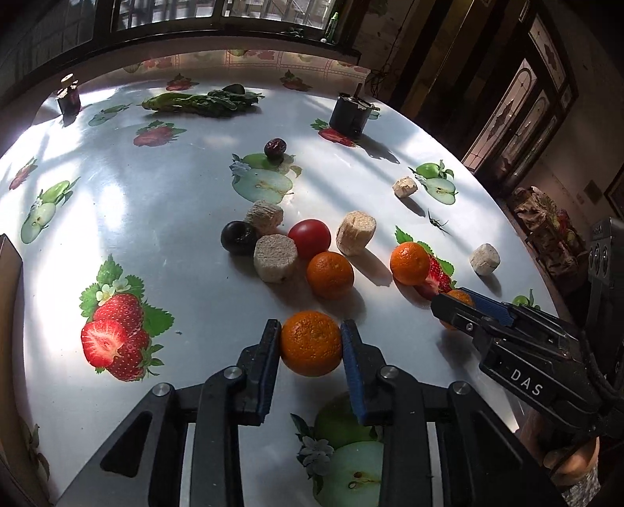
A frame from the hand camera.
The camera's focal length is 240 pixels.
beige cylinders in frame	Yes
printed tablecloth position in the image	(154, 217)
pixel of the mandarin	(310, 343)
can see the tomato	Yes
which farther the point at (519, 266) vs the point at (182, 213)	The point at (519, 266)
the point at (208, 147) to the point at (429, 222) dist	11.0 inches
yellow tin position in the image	No yellow tin in this image
